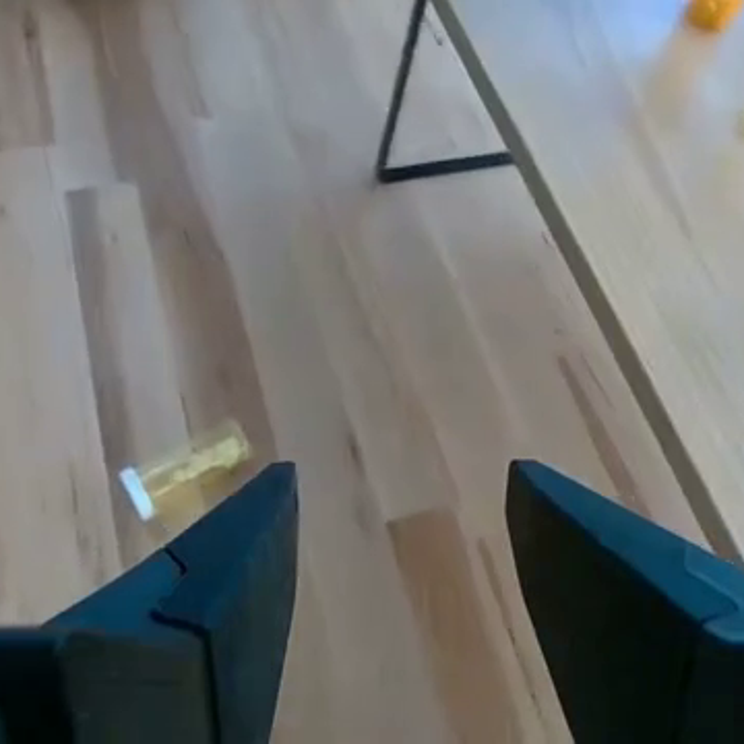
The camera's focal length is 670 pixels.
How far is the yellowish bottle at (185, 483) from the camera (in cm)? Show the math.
Physical size ≈ 6.2 cm
Edge pixels: (136, 506), (248, 454)
Size in the image = √((248 - 136)² + (506 - 454)²) = 123 px
Depth = focal length × physical size / size in the image = 670 × 6.2 / 123 = 33.8 cm
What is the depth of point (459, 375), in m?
0.39
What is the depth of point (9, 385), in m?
0.35
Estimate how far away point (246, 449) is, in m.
0.35
